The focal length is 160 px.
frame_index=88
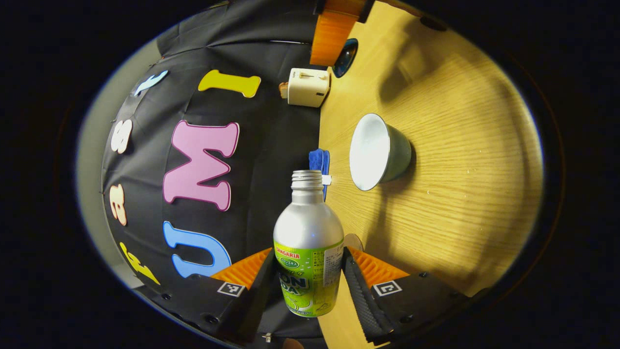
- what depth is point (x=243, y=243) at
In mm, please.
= 459
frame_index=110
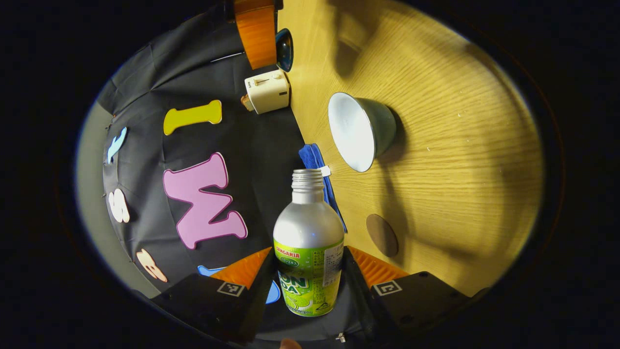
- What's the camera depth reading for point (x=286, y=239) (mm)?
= 103
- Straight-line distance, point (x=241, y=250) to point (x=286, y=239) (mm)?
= 458
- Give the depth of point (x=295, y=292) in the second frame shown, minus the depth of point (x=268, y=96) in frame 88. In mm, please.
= -494
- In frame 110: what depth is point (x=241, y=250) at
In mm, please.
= 432
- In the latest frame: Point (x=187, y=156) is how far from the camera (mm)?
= 472
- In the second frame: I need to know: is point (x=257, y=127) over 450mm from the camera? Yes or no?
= yes
